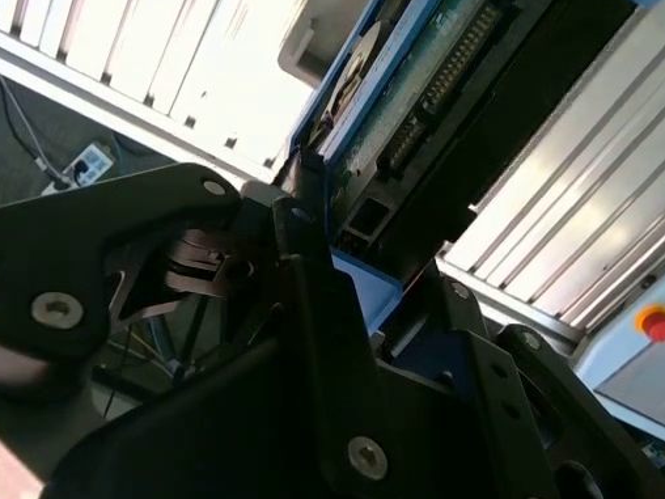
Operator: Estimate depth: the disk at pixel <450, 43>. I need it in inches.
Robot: 4.5 inches
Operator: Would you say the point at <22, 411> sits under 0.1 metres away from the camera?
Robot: yes
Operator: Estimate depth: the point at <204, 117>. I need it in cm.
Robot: 46.1 centimetres
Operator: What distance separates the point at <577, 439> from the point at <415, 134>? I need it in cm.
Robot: 7.5 centimetres
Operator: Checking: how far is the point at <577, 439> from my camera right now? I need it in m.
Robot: 0.107 metres
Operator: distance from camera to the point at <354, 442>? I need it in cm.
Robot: 7.0 centimetres
